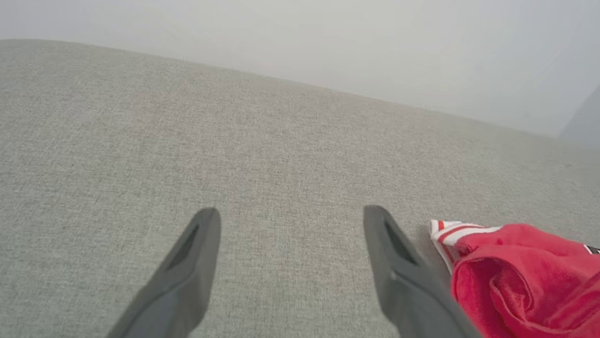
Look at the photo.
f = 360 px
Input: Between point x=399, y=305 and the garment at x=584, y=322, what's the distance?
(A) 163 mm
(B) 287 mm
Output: (A)
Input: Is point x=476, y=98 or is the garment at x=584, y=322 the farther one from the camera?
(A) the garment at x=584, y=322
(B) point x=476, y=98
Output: (B)
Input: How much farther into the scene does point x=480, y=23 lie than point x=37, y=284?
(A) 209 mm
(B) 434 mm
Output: (B)
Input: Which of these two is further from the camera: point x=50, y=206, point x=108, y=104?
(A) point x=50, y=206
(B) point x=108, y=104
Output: (B)
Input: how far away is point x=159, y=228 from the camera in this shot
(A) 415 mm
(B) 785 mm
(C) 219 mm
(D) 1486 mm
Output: (C)
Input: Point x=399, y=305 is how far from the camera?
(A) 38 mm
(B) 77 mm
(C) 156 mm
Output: (B)
